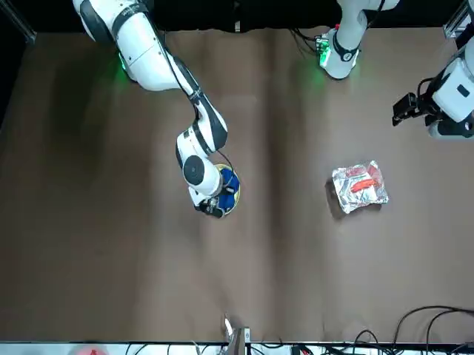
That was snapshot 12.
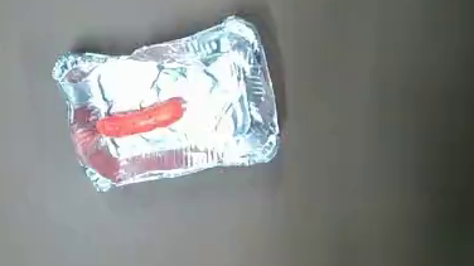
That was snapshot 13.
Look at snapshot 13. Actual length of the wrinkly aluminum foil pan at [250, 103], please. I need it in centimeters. I'd put the wrinkly aluminum foil pan at [250, 103] at 22.7cm.
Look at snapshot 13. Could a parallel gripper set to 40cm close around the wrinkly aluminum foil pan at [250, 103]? Yes.
